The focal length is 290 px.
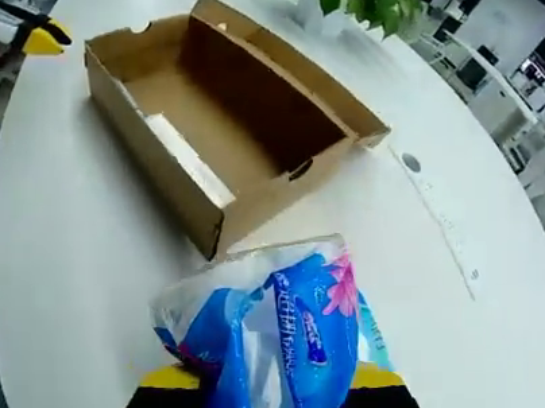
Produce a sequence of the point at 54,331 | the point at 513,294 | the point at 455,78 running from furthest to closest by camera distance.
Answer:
the point at 455,78, the point at 513,294, the point at 54,331

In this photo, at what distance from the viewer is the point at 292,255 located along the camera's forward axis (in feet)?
0.304

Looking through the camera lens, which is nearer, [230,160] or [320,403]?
[320,403]

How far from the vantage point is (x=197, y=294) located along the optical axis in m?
0.085

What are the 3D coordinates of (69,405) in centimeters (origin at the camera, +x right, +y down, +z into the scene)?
(-16.8, 15.8, 14.1)

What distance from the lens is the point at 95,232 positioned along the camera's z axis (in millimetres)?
228

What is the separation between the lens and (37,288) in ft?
0.597

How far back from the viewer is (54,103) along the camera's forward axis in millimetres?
291

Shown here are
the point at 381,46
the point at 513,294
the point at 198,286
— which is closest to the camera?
the point at 198,286

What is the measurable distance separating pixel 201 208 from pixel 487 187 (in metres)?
0.626

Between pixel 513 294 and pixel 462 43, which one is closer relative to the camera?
pixel 513 294

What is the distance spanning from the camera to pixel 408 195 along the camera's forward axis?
385mm

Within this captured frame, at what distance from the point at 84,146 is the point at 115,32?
0.147m

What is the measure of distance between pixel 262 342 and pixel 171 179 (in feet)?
0.580

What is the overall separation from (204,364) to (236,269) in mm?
32

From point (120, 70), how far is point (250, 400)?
0.399 meters

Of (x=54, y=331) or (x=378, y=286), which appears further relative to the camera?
(x=378, y=286)

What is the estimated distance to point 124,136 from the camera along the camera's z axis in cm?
26.6

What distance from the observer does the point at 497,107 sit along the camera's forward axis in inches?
81.46

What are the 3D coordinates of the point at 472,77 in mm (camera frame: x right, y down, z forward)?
(2789, -1895, 2993)

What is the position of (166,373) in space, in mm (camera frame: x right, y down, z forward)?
(-37, 57, 79)

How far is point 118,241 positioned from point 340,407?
235 millimetres

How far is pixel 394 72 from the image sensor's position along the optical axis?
64.7 cm
